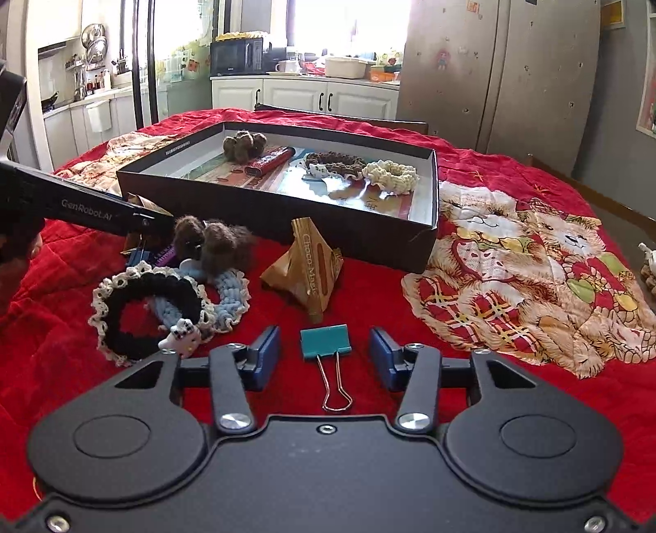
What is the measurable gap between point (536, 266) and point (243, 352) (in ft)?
0.875

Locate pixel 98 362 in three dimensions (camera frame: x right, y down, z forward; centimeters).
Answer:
(-13.2, 6.1, 13.4)

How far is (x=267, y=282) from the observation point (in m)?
0.194

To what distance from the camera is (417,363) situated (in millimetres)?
83

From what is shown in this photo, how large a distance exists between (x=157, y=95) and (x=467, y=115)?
1922mm

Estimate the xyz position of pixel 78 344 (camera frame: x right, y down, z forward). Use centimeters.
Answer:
(-15.4, 5.4, 13.8)

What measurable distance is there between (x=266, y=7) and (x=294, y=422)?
103.07 inches

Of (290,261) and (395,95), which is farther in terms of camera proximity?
(395,95)

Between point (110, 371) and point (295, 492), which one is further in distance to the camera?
point (110, 371)

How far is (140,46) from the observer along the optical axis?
1265 mm

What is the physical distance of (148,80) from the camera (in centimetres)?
144.1

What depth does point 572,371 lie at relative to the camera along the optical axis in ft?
0.474

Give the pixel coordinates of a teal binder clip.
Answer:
(326, 342)

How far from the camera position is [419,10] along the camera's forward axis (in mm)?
950

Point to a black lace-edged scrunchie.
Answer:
(144,312)

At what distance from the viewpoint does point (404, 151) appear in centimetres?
37.7

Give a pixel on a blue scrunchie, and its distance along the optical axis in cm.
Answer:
(230, 295), 17.9 cm

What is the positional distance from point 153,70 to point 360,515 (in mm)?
2141

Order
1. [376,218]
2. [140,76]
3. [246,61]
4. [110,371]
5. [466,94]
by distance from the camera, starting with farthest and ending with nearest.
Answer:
[246,61]
[140,76]
[466,94]
[376,218]
[110,371]

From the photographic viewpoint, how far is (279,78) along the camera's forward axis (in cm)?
169.8
